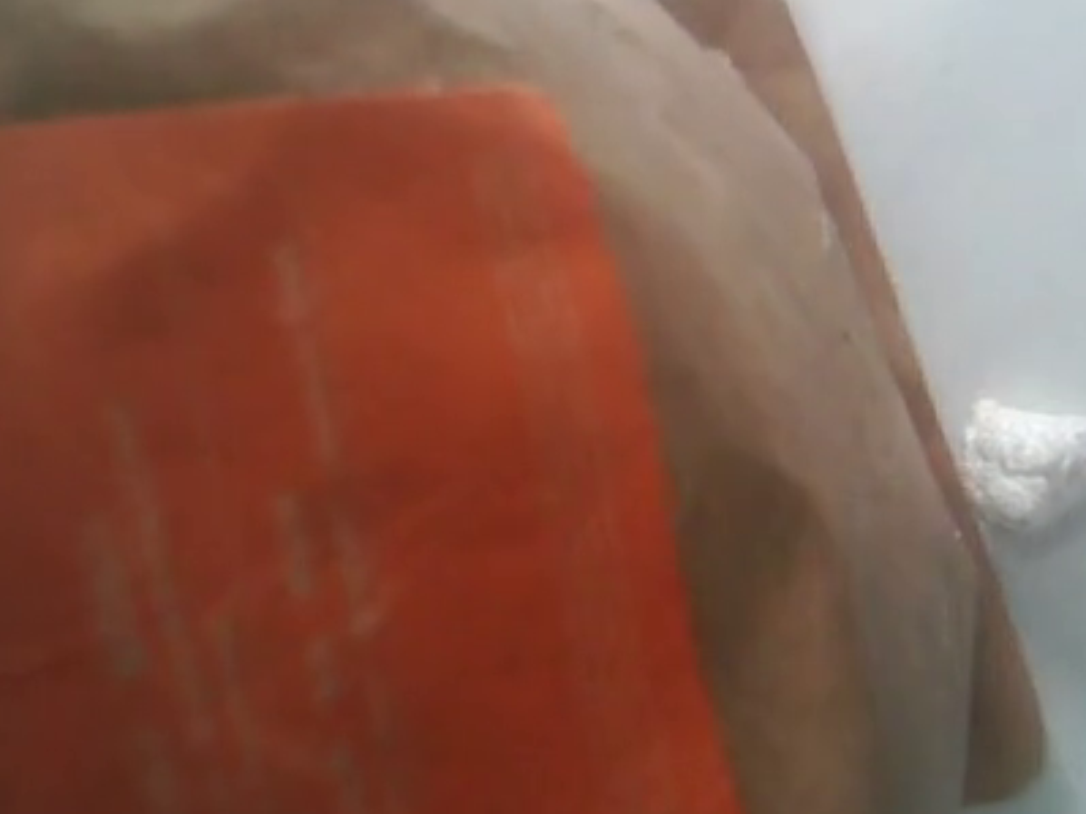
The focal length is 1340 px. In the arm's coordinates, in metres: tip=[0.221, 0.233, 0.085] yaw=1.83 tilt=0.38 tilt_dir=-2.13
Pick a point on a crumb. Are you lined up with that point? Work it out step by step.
Crumb: pixel (1032, 461)
Going straight down, the gripper lands at: (781, 550)
Gap right in the picture: about 0.033 m
Gap up in the picture: about 0.015 m
Picture right, in the arm's axes = (cos(yaw), sin(yaw)) = (cos(1.83), sin(1.83)) = (-0.256, 0.967)
Picture up, in the arm's axes = (-sin(yaw), cos(yaw)) = (-0.967, -0.256)
Move = gap right * picture right + gap up * picture up = 0.033 * (-0.256, 0.967) + 0.015 * (-0.967, -0.256) = (-0.023, 0.028) m
Goal = tip + move = (0.221, 0.233) + (-0.023, 0.028) = (0.198, 0.261) m
Distance to move = sqrt((-0.023)^2 + 0.028^2) = 0.036 m
Lined up (within 0.02 m)? 0.036 >= 0.02, so no
